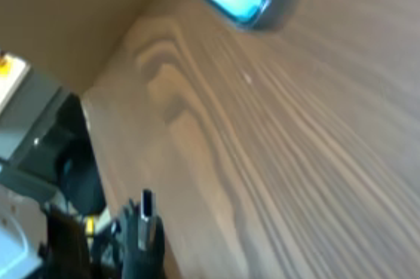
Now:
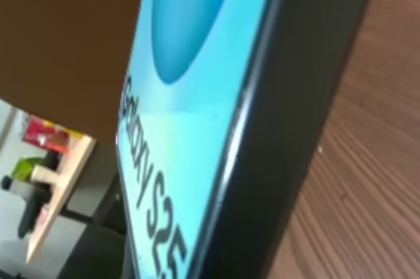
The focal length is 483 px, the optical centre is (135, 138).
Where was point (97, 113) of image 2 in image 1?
[33, 37]
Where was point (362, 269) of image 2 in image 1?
[274, 176]
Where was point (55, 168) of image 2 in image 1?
out of view
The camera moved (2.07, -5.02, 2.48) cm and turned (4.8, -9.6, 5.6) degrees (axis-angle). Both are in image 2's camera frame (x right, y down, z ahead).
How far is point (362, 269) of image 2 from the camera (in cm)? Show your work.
In image 1: (274, 176)
Lens distortion: small
Without the rotation = (274, 176) rotated by (-4.8, 9.6, -5.6) degrees = (374, 202)
Parallax in y = 202 − 269 = -67 px
Pixels from centre = 202 − 138 = 64 px
Depth = (focal length × move down − pixels from centre × move ahead) / parallax = (483 × (-5.02) − 64 × 2.48) / (-67) = (-2424.66 − 158.72) / (-67) = -2583.38 / (-67) = 38.6 cm
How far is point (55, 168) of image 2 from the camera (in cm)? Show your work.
In image 1: out of view, so can't triangulate
Depth ≈ 233.8 cm
